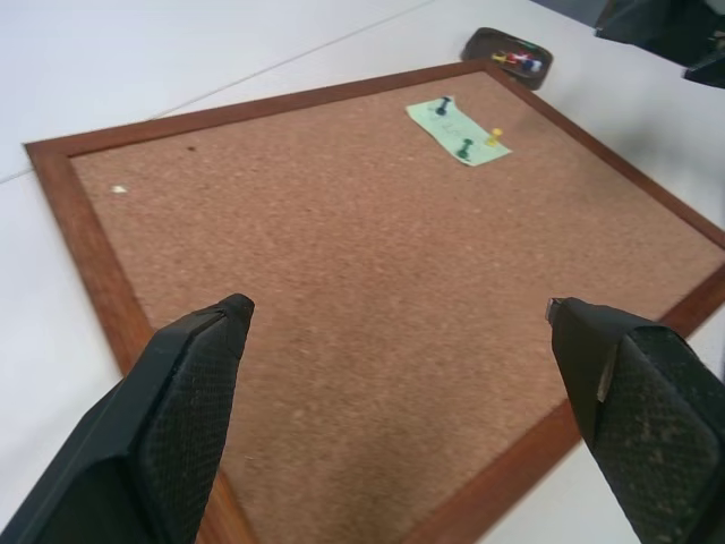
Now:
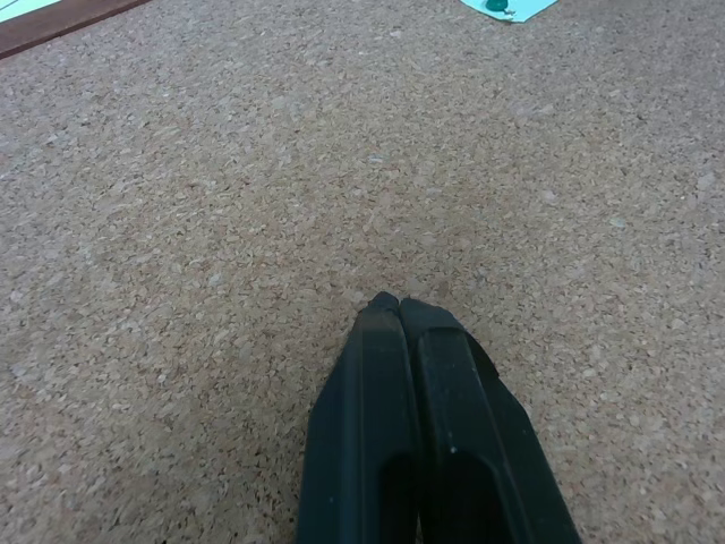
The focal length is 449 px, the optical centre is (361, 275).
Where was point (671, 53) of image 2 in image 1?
[541, 197]
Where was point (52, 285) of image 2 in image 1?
[245, 238]
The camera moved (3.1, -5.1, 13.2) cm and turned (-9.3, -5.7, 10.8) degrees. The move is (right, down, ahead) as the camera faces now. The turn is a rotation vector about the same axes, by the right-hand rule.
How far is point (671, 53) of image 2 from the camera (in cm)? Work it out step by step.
Match in image 1: (541, 197)
Lens distortion: small
Corrected for the turn = (541, 197) rotated by (9.3, 5.7, -10.8) degrees = (579, 73)
Parallax in x = 579 - 671 = -92 px
Pixels from centre = 579 - 361 = 218 px
Depth = (focal length * move right - pixels from centre * move ahead) / parallax = (449 * 3.1 - 218 * 13.2) / (-92) = (1391.9 - 2877.6) / (-92) = -1485.7 / (-92) = 16.1 cm
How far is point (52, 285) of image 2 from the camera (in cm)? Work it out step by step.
Match in image 1: (245, 238)
Lens distortion: small
Corrected for the turn = (245, 238) rotated by (9.3, 5.7, -10.8) degrees = (278, 184)
Parallax in x = 278 - 52 = 226 px
Pixels from centre = 278 - 361 = -83 px
Depth = (focal length * move right - pixels from centre * move ahead) / parallax = (449 * 3.1 - (-83) * 13.2) / 226 = (1391.9 - (-1095.6)) / 226 = 2487.5 / 226 = 11.0 cm
